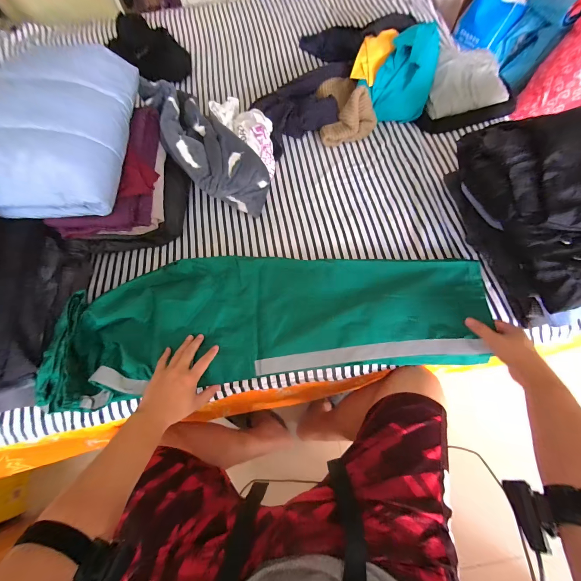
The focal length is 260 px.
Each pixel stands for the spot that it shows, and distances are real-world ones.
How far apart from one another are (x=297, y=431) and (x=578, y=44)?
1777mm

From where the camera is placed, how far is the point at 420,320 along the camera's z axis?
1.788 ft

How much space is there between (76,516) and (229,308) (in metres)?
0.376

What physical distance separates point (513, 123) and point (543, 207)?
0.589ft

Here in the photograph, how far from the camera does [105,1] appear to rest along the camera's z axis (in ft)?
4.489

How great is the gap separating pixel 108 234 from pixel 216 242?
9.64 inches

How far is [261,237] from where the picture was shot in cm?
66.6

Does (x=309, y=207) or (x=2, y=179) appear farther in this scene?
(x=309, y=207)

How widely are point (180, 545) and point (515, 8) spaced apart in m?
2.238

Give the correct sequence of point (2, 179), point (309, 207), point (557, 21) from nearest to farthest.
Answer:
point (2, 179), point (309, 207), point (557, 21)

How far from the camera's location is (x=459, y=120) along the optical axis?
29.86 inches

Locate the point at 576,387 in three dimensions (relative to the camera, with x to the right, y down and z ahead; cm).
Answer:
(119.5, 40.5, 109.7)

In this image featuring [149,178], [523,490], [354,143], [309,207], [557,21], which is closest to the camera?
[523,490]

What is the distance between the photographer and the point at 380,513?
0.382 metres

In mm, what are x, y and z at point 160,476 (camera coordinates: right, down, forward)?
(-232, 331, 466)

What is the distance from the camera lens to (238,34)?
1033 mm

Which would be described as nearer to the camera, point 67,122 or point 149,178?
point 67,122

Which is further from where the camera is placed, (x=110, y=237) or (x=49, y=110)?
(x=110, y=237)

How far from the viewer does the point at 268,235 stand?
2.183 feet

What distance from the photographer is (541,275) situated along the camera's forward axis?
0.413 m

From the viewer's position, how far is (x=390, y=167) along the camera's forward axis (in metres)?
0.722

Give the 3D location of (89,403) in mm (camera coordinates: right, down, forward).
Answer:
(-380, 214, 497)

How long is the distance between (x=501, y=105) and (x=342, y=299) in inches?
29.27
